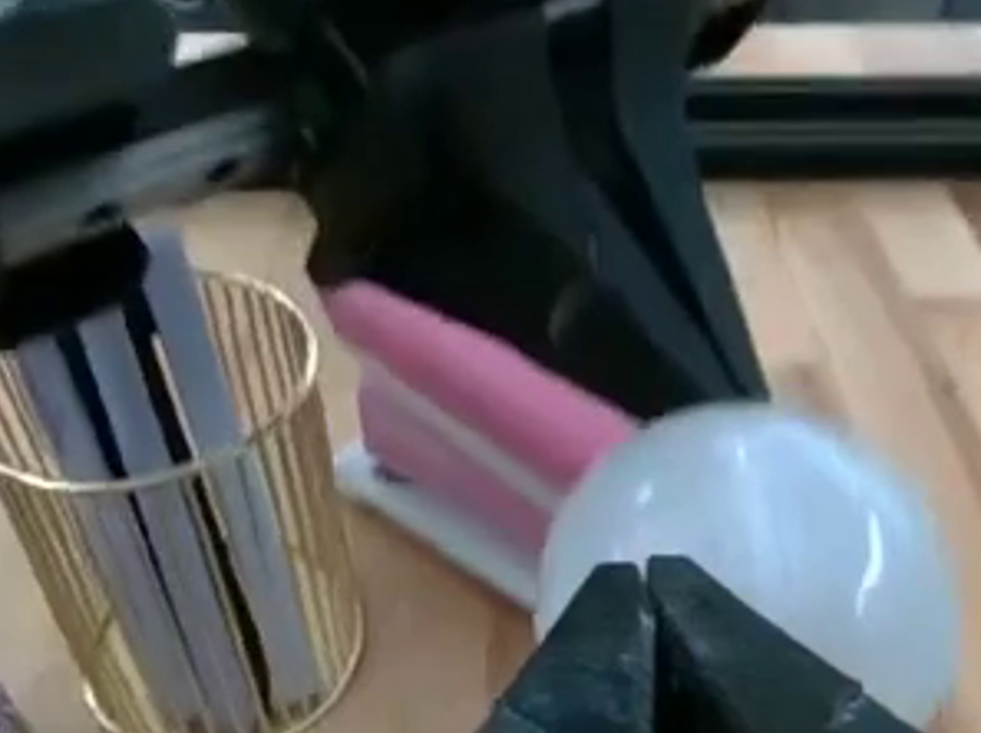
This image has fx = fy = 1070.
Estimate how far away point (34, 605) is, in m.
0.310
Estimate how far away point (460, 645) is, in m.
0.301
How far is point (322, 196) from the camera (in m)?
0.173
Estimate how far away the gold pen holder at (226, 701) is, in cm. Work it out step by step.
Real size ≈ 7.0 cm
Edges: (42, 583), (332, 474)
Size in pixels = √((332 - 42)² + (583 - 474)²) = 310 px
Depth = focal length · real size / size in pixels = 1070 · 7.0 / 310 = 24.2 cm
